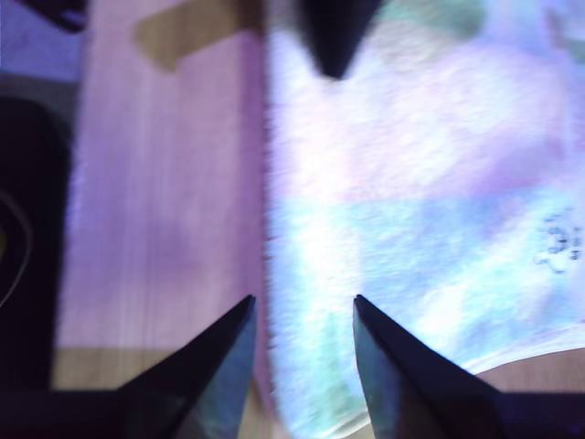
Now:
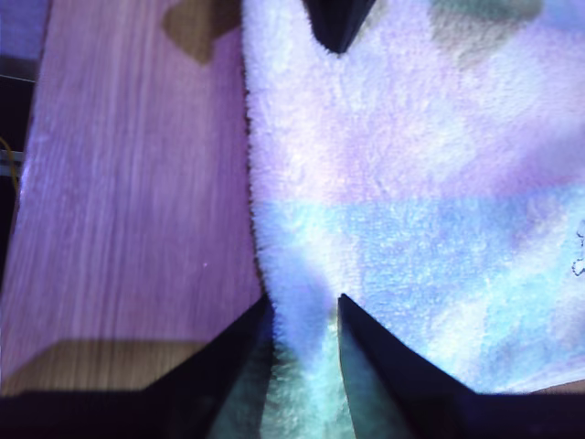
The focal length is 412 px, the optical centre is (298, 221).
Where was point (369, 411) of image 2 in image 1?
on the gripper
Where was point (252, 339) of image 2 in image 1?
on the gripper
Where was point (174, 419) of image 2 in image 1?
on the gripper
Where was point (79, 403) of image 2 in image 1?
on the gripper
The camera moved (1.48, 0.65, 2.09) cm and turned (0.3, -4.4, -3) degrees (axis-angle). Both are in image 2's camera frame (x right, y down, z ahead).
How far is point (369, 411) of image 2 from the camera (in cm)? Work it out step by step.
Same point in image 1: it moves with the camera, so can't triangulate
Depth by eye ≈ 9.4 cm
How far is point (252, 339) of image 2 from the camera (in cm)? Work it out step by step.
Same point in image 1: it moves with the camera, so can't triangulate
Depth by eye ≈ 9.9 cm
